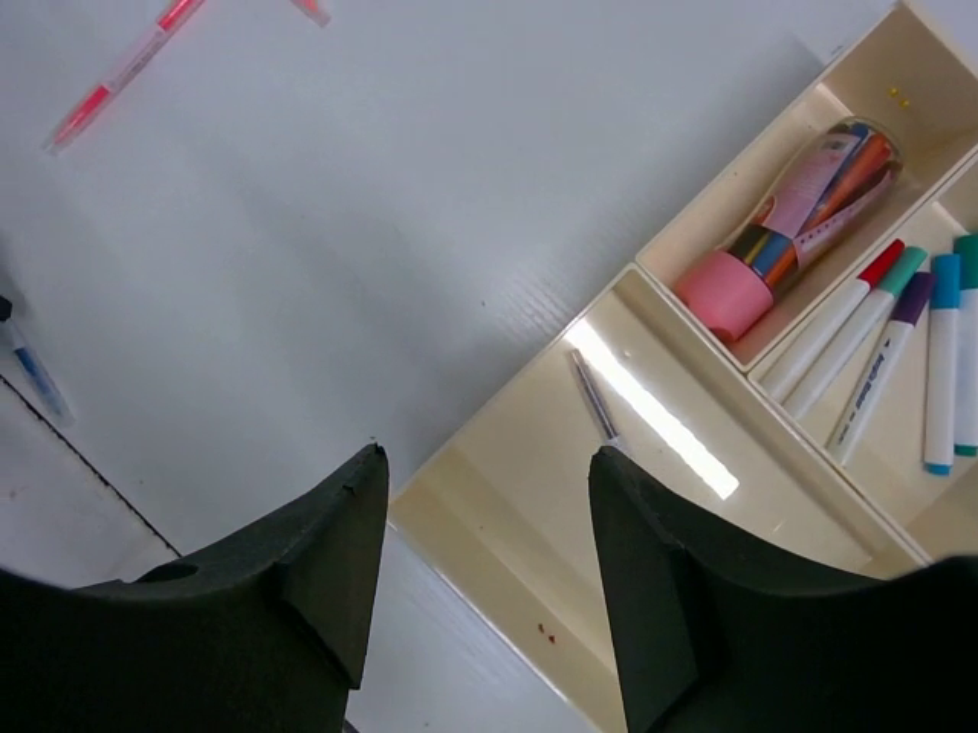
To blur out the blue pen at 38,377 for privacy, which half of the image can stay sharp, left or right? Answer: Right
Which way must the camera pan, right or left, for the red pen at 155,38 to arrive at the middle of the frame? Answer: Left
